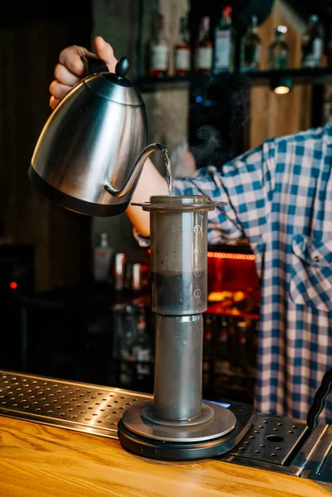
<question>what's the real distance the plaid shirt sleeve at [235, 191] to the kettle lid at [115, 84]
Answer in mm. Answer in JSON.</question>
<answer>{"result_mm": 526}</answer>
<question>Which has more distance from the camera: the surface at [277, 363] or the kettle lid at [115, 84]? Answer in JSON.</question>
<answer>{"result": "surface at [277, 363]"}</answer>
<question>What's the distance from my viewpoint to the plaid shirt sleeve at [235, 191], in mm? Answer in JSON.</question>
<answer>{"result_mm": 1663}</answer>
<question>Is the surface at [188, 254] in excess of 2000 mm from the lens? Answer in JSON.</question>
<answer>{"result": false}</answer>
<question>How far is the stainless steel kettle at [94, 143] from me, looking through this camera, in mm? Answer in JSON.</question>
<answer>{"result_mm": 1175}</answer>
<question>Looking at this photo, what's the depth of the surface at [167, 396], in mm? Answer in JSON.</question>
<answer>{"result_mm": 1144}</answer>
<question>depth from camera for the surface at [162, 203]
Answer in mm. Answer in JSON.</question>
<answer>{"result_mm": 1123}</answer>
